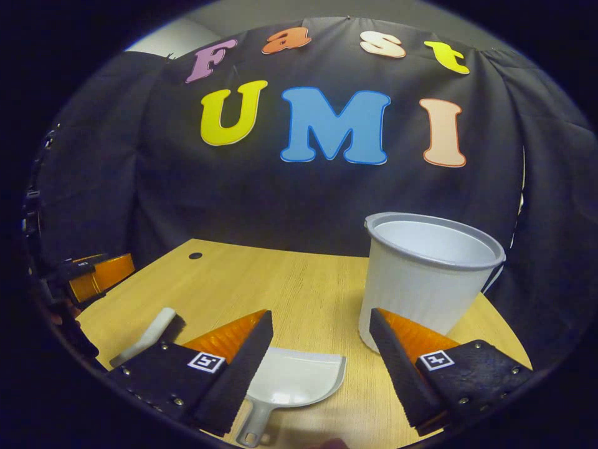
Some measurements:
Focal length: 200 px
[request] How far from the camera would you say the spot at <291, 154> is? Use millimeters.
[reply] 520 millimeters
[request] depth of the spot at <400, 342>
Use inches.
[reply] 3.2 inches
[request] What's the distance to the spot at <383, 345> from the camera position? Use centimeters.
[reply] 9.3 centimeters
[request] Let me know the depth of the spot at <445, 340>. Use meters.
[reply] 0.070 meters
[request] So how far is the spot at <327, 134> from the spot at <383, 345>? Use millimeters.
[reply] 530 millimeters
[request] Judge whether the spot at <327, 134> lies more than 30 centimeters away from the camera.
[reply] yes
